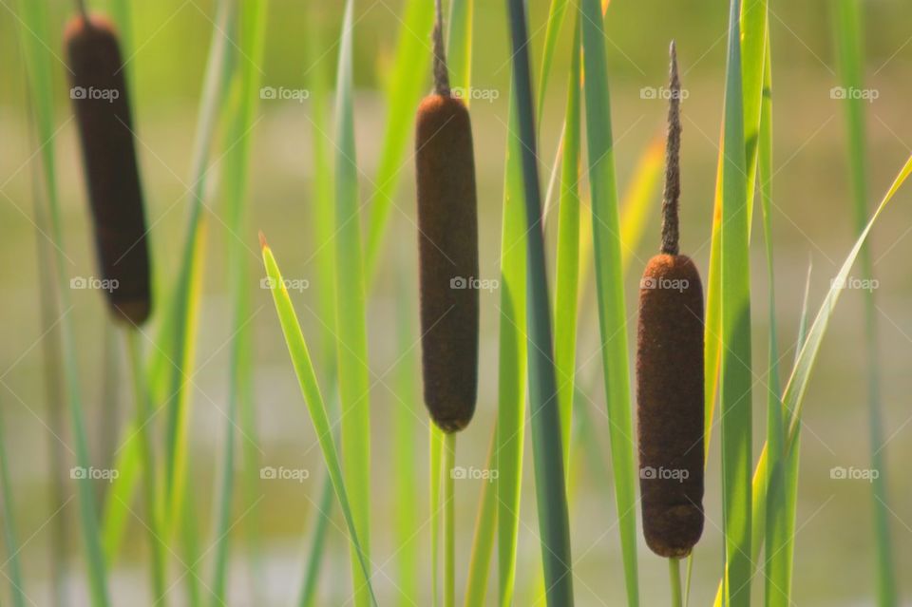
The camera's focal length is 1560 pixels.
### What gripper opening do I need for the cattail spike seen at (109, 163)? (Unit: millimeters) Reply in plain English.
In reality, the cattail spike seen at (109, 163) is 24 mm wide.

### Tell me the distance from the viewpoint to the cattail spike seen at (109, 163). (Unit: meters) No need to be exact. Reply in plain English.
The cattail spike seen at (109, 163) has a depth from the camera of 0.76 m.

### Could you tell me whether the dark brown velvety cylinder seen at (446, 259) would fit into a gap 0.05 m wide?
yep

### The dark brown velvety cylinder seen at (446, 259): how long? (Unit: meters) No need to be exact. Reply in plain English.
The estimate for the length of the dark brown velvety cylinder seen at (446, 259) is 0.15 m.

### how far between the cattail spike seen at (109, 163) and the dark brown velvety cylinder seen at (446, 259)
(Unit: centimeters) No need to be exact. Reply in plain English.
Between the cattail spike seen at (109, 163) and the dark brown velvety cylinder seen at (446, 259), the distance is 19 cm.

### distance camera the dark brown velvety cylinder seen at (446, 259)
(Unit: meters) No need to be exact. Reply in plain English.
The distance from the camera to the dark brown velvety cylinder seen at (446, 259) is 0.69 m.

